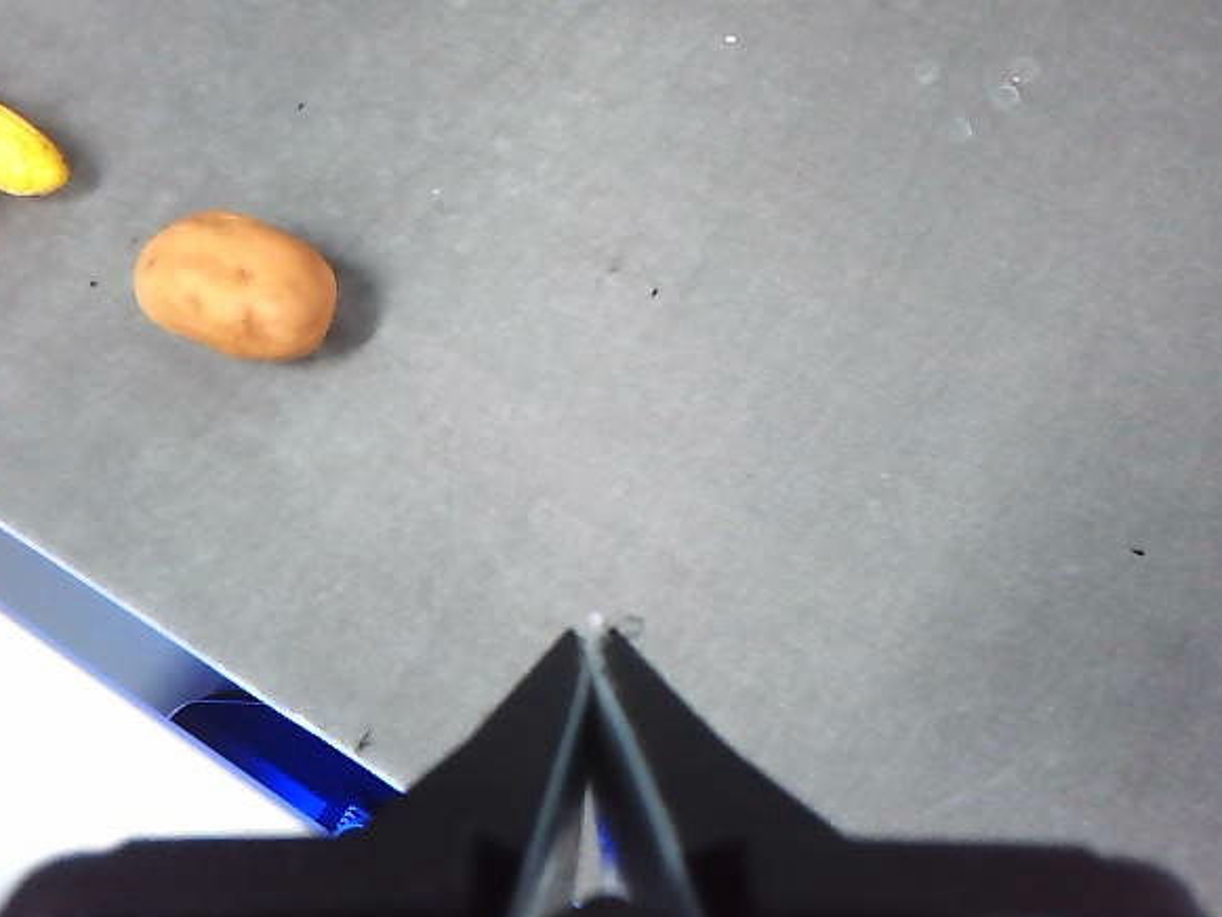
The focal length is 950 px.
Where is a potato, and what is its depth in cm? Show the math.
Pixel: (226, 280)
Edges: (144, 248), (330, 321)
Apparent size = √((330 − 144)² + (321 − 248)²) = 200 px
True size ≈ 8.6 cm
Depth = focal length × true size / apparent size = 950 × 8.6 / 200 = 40.9 cm
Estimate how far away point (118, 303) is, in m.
0.47
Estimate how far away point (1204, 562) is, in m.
0.42
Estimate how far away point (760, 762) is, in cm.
39.6
